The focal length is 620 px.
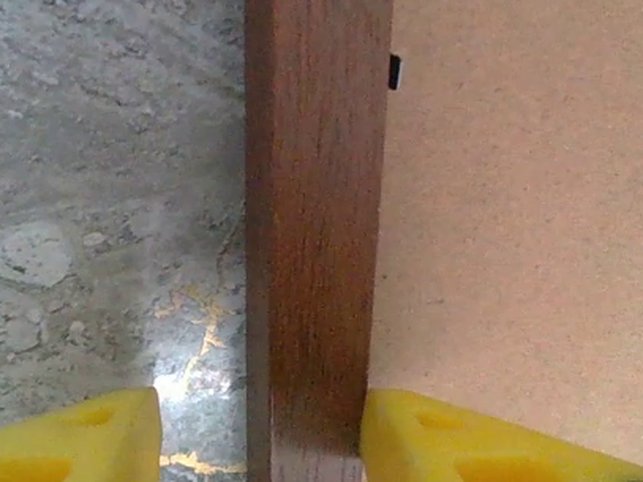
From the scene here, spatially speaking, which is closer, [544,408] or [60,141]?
[60,141]

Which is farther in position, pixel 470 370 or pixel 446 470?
pixel 470 370

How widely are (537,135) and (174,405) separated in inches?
2.87

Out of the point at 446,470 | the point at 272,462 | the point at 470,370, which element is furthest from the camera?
the point at 470,370

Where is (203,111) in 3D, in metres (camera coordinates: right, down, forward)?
(-0.017, -0.018, 0.085)

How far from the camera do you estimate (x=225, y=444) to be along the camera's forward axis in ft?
0.356

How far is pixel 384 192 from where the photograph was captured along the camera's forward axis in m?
0.095

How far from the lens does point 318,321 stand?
8.4cm

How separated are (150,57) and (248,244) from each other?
29 millimetres

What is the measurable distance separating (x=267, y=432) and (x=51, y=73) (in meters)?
0.057

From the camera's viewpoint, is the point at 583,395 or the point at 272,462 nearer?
the point at 272,462

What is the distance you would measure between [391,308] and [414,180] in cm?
2.2

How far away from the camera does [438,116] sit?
9.3 cm

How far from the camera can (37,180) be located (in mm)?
81

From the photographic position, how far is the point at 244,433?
10.9cm

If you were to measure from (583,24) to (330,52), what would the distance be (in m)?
0.047

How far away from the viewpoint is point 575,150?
0.341ft

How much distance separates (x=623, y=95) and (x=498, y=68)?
2.4cm

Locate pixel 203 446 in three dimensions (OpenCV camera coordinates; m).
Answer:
(-0.020, 0.035, 0.107)

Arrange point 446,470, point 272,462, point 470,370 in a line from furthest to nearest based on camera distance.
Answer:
point 470,370 → point 272,462 → point 446,470

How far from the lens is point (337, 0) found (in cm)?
6.9

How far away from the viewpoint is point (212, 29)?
0.267 feet

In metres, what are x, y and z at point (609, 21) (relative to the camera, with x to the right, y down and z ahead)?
(0.044, -0.034, 0.097)
